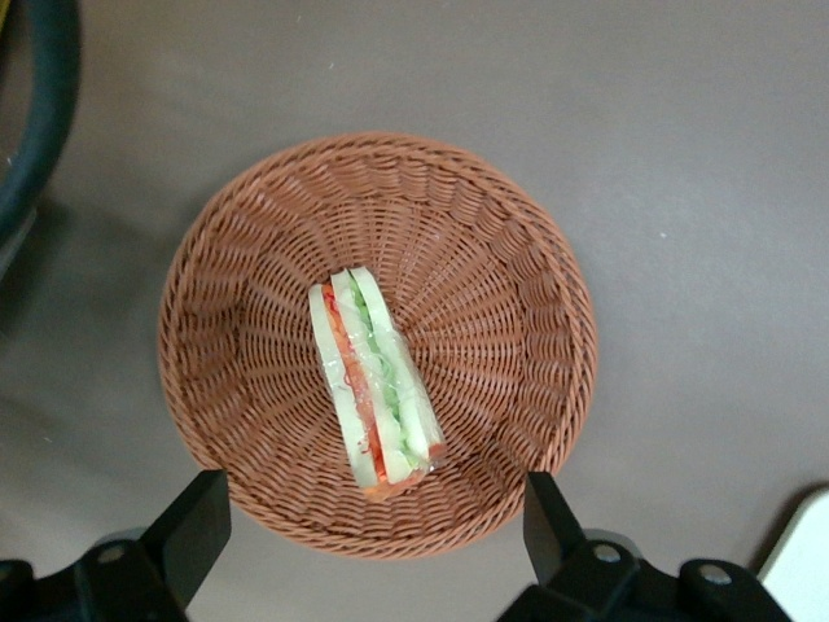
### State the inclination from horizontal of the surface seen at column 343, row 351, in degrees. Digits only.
43

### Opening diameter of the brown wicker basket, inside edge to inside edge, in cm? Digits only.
27.2

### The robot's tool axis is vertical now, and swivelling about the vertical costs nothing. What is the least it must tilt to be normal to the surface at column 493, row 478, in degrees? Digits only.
64

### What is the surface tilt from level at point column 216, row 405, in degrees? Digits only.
57

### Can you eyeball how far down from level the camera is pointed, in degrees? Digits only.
80

